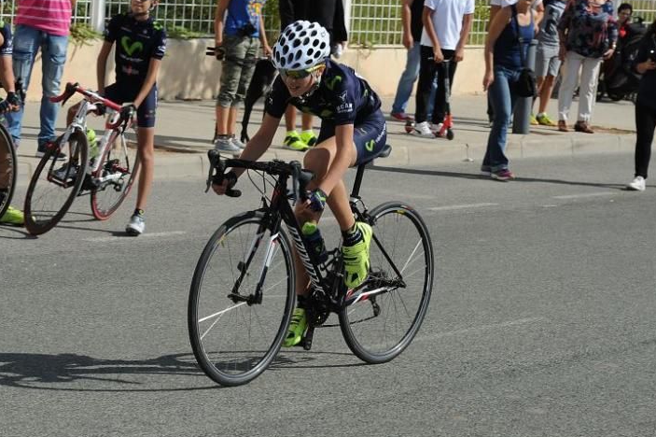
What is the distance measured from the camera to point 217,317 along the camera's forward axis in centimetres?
639

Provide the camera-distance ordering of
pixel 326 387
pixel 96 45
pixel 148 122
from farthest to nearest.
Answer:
pixel 96 45
pixel 148 122
pixel 326 387

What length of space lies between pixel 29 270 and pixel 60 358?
204 centimetres

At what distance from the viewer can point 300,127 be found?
16303 mm

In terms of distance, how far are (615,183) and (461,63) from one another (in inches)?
299

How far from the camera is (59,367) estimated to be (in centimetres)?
667

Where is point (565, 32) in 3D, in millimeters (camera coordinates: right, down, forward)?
(2940, -2301, 18058)

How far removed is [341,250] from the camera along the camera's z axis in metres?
6.89

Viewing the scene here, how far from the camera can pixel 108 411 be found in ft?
19.8

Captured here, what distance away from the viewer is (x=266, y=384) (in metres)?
6.65

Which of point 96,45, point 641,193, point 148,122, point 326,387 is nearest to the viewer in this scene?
point 326,387

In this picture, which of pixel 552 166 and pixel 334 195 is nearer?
pixel 334 195

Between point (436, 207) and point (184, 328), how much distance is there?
16.4ft

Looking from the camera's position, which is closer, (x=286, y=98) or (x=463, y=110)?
(x=286, y=98)

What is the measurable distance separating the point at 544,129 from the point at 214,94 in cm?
421

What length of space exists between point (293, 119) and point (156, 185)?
2.58 metres

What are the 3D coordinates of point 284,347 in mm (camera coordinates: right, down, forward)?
(-216, 636, 7195)

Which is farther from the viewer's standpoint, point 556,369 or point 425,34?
point 425,34

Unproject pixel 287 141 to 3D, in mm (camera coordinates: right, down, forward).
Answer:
(-400, -768, 14562)

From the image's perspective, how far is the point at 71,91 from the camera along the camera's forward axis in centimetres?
982

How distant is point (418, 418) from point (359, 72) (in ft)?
46.3

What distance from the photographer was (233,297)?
21.2ft

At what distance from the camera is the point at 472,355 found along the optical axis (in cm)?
737
